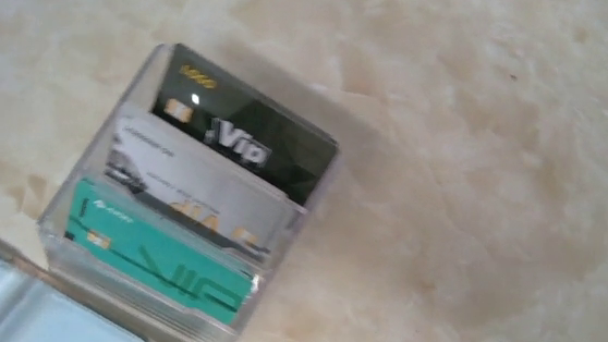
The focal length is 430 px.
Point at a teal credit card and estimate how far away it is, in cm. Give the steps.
Location: (105, 224)
Endpoints: (72, 204), (241, 303)
Span in the image = sqrt((241 - 72)**2 + (303 - 204)**2) = 196 px
Physical span ~ 9.1 cm
Depth = focal length * physical span / span in the image = 430 * 9.1 / 196 = 20.0 cm
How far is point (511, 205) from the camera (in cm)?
30.8
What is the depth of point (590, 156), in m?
0.34
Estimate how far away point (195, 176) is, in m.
0.20
